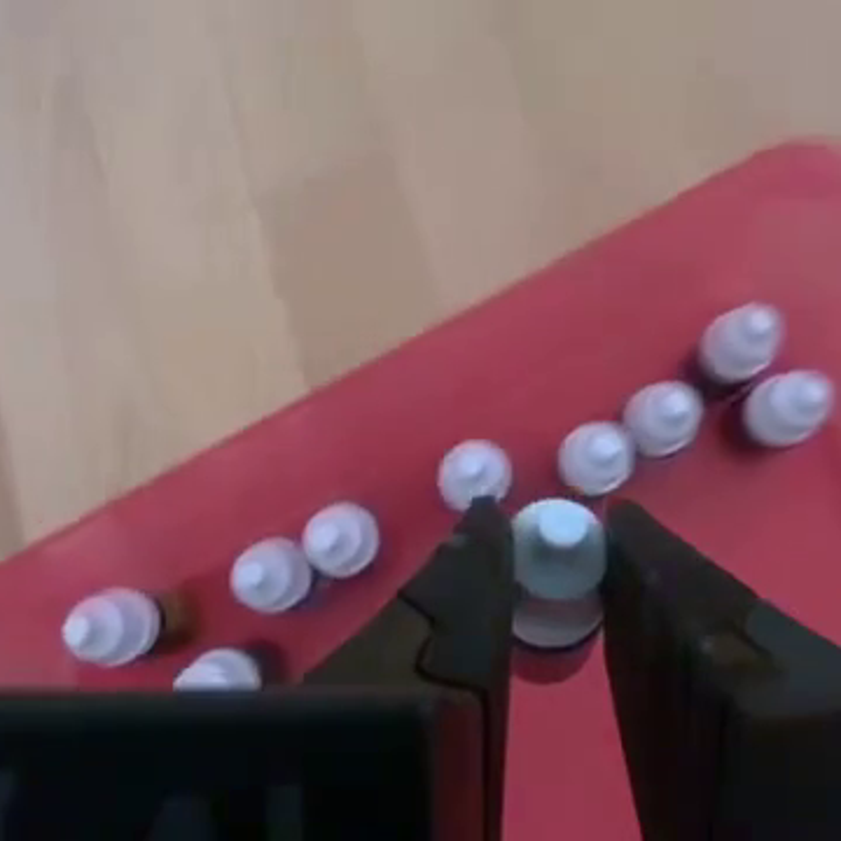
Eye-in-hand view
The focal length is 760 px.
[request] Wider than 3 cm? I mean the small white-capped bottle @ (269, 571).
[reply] no
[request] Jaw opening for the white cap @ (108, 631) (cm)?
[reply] About 2.3 cm.
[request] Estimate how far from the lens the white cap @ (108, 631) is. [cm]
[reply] Estimated at 17.7 cm.
